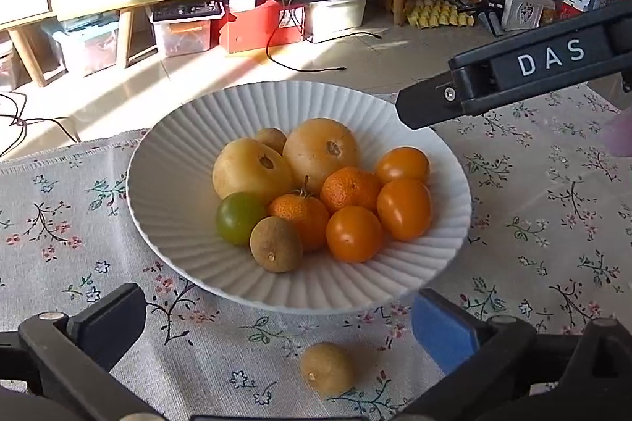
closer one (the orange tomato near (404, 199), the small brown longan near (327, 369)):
small brown longan
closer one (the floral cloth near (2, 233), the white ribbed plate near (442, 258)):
white ribbed plate
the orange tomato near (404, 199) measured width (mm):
31
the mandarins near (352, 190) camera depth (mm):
258
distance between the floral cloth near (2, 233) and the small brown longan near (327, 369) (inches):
8.7
